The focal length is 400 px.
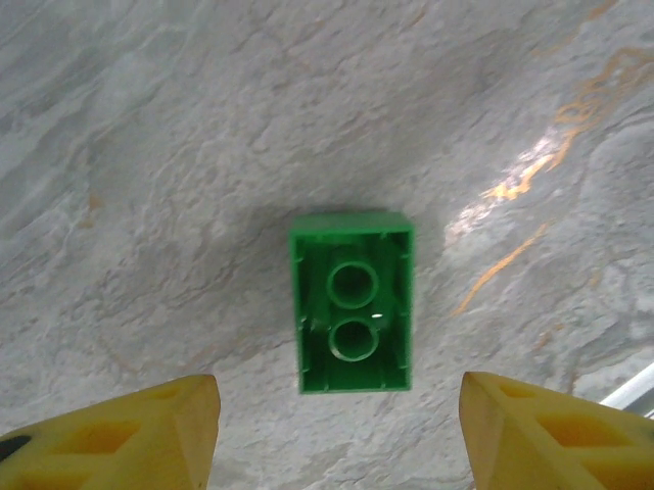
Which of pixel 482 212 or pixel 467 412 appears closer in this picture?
pixel 467 412

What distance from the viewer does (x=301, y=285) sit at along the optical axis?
0.119 m

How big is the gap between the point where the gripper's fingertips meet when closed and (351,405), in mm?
53

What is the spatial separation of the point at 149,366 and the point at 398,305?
0.287ft

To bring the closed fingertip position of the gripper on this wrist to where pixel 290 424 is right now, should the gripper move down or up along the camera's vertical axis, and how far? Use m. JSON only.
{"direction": "down", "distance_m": 0.029}

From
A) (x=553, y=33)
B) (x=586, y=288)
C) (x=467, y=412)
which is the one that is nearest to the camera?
(x=467, y=412)

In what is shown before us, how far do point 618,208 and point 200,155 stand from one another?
0.128 meters

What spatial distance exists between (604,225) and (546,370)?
0.052 metres

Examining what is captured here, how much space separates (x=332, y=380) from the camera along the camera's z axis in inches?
4.69

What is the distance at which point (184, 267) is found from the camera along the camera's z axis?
0.127m

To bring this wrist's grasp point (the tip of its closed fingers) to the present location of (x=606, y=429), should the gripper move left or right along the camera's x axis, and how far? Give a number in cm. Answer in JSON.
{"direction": "right", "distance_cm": 4.4}

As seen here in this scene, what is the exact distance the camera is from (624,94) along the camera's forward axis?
0.370ft

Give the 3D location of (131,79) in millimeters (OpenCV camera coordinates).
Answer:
(-56, -47, 111)

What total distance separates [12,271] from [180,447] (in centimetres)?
9.7

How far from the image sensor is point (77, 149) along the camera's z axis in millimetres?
117

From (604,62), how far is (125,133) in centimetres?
13.7

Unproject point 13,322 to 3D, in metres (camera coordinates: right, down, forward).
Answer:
(-0.106, 0.025, 0.132)

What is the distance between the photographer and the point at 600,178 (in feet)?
0.392

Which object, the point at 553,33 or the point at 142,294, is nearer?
the point at 553,33

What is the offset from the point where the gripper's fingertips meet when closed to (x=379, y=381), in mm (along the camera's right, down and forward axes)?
(13, 5, 26)

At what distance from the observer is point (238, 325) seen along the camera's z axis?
132mm

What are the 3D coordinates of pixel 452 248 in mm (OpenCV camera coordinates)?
(38, 1, 125)

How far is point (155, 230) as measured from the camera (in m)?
0.124

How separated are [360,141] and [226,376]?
0.090 m

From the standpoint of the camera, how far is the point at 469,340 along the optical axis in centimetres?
13.4

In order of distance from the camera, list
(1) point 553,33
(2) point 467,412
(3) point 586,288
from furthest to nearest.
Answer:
(3) point 586,288, (1) point 553,33, (2) point 467,412

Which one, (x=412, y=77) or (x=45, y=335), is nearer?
(x=412, y=77)
